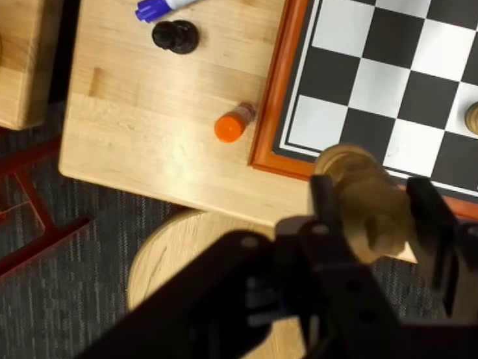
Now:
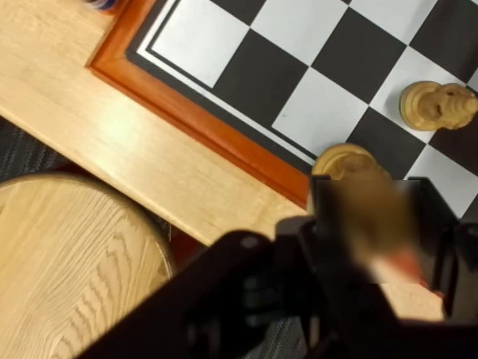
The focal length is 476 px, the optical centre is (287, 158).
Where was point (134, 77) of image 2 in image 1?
[283, 162]
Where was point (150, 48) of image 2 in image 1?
[287, 142]
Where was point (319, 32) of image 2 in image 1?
[395, 94]
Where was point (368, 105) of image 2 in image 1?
[444, 130]
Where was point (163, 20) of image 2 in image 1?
[290, 121]
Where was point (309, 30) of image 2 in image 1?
[388, 95]
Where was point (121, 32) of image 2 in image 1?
[265, 137]
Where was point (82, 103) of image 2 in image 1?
[250, 186]
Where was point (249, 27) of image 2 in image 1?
[347, 107]
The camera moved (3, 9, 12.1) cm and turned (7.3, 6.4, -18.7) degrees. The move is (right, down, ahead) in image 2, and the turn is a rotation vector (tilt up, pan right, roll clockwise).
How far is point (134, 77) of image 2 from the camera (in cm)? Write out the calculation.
Same point in image 1: (283, 162)
Lens distortion: small
With the camera's turn undone = (283, 162) rotated by (-7.3, -6.4, 18.7) degrees = (219, 212)
Parallax in y = 212 - 77 = 135 px
Pixels from centre = 212 - 158 = 54 px
Depth = (focal length × move down - pixels from centre × move ahead) / parallax = (476 × 9 - 54 × 12.1) / 135 = (4284 - 653.4) / 135 = 3630.6 / 135 = 26.9 cm
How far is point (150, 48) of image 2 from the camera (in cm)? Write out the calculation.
Same point in image 1: (287, 142)
Lens distortion: small
With the camera's turn undone = (287, 142) rotated by (-7.3, -6.4, 18.7) degrees = (230, 194)
Parallax in y = 194 - 48 = 146 px
Pixels from centre = 194 - 158 = 36 px
Depth = (focal length × move down - pixels from centre × move ahead) / parallax = (476 × 9 - 36 × 12.1) / 146 = (4284 - 435.6) / 146 = 3848.4 / 146 = 26.4 cm
